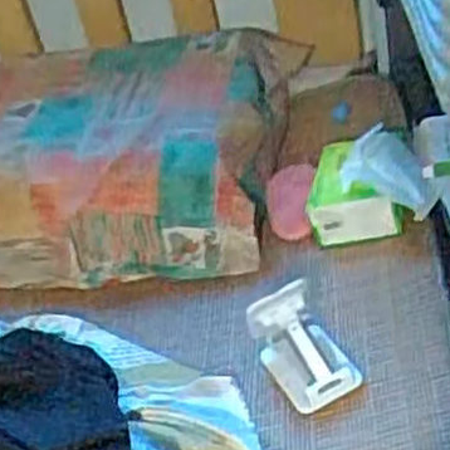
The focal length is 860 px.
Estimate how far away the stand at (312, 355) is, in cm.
78.4
